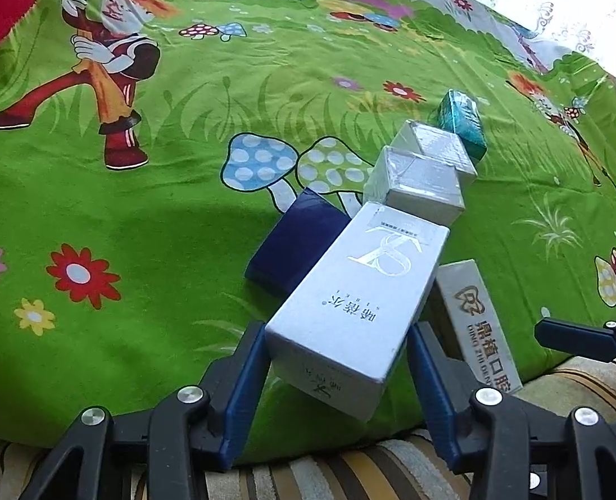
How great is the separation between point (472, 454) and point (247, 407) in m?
0.06

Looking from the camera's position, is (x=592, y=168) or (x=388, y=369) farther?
(x=592, y=168)

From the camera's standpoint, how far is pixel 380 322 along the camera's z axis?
0.363 feet

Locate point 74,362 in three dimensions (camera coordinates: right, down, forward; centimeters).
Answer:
(-9.1, 4.4, 10.7)

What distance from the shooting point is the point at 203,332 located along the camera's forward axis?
0.14 metres

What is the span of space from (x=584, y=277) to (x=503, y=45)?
50.6 centimetres

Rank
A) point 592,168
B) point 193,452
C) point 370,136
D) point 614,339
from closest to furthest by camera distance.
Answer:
1. point 193,452
2. point 614,339
3. point 370,136
4. point 592,168

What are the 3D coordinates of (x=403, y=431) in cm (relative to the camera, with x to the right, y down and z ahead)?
(4.4, 8.8, 14.6)

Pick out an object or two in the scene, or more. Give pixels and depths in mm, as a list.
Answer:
- blue box [297, 243]: 147 mm
- white box [361, 299]: 117 mm
- green cartoon cloth [119, 198]: 161 mm

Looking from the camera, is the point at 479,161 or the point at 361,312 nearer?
the point at 361,312

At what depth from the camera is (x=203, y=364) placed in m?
0.14

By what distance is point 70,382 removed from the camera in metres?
0.10

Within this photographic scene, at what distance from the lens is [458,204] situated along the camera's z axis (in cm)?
16.2

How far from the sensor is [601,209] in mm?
301

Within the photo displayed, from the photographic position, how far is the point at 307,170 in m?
0.20

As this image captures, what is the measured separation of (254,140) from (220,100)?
0.151ft

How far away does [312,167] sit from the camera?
20.6 cm
